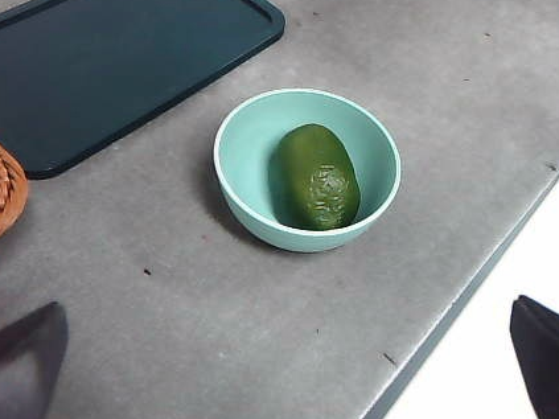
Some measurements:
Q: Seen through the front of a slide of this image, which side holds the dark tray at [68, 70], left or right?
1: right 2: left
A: 2
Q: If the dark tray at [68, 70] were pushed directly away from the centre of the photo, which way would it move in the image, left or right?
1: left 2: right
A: 1
